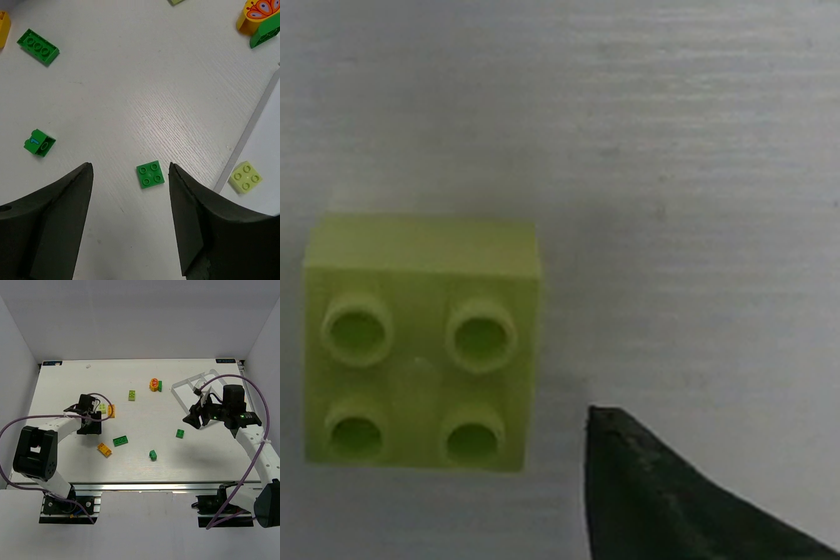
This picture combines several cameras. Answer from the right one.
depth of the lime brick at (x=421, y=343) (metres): 0.130
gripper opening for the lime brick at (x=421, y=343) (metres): 0.031
